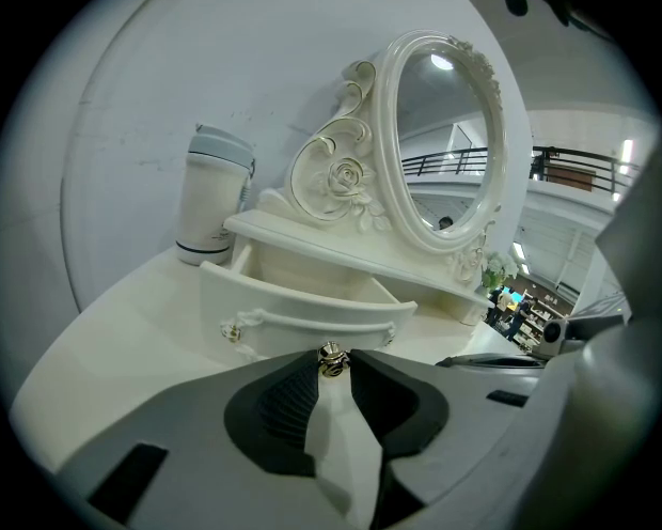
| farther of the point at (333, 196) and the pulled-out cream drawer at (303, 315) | The point at (333, 196) |
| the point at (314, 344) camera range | 0.107 m |
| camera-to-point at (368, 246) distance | 0.322 m |
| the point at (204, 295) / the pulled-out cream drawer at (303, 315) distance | 0.069 m |
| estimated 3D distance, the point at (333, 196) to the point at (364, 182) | 0.067 m |
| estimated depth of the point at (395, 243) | 0.340 m |
